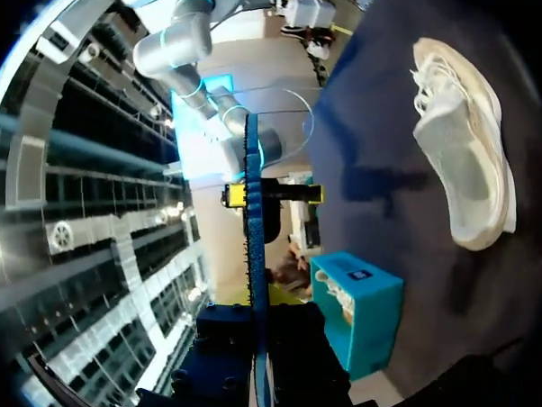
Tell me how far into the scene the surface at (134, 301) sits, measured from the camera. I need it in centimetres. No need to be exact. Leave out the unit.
357
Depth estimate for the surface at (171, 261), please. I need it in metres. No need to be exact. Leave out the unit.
5.60
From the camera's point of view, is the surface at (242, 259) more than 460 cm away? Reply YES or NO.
NO
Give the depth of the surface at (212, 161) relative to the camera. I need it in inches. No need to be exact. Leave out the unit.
73
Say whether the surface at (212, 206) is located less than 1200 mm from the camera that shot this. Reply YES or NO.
NO
